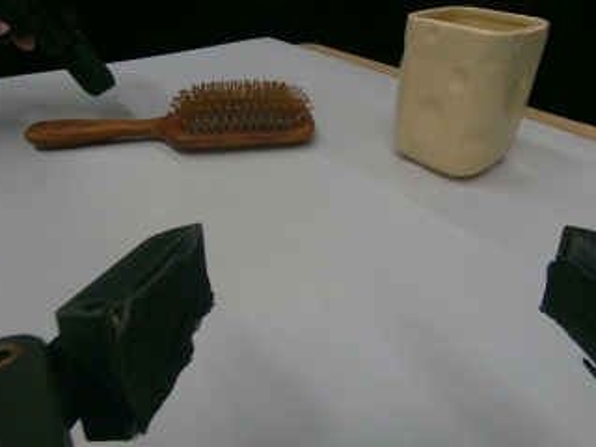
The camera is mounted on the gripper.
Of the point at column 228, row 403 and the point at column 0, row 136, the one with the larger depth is the point at column 0, row 136.
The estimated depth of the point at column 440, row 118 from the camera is 29 cm.
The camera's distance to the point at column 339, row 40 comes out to 158 cm.
